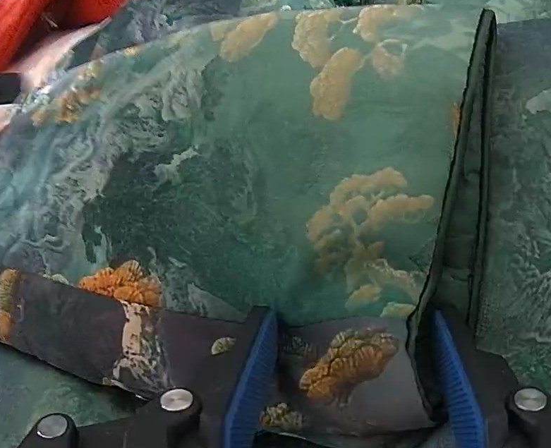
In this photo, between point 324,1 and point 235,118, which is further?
point 324,1

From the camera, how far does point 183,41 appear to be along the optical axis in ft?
0.545

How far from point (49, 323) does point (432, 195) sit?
0.490ft

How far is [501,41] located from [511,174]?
0.053 m

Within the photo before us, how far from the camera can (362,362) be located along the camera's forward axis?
100 mm

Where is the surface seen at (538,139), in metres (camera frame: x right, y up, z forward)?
(0.075, 0.024, 0.107)

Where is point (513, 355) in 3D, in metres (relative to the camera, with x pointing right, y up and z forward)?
(0.058, -0.034, 0.094)

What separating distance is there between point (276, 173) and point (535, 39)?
0.101m

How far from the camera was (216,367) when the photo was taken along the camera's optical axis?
0.291 feet

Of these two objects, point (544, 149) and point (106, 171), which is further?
point (106, 171)

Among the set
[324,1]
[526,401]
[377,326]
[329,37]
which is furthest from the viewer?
[324,1]

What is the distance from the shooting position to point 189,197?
140 millimetres

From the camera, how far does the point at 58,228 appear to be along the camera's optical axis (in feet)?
0.551

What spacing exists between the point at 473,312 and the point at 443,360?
0.019 m

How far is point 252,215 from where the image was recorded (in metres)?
0.126

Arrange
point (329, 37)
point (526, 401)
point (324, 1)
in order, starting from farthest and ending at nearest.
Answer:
point (324, 1) → point (329, 37) → point (526, 401)

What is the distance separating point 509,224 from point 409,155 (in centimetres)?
3.3

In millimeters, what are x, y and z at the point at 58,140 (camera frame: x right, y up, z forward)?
(-109, 39, 193)

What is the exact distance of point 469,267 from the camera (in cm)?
10.4

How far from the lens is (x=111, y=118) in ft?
0.566

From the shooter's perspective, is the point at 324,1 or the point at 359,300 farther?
the point at 324,1

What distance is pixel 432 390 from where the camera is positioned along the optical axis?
0.095 metres
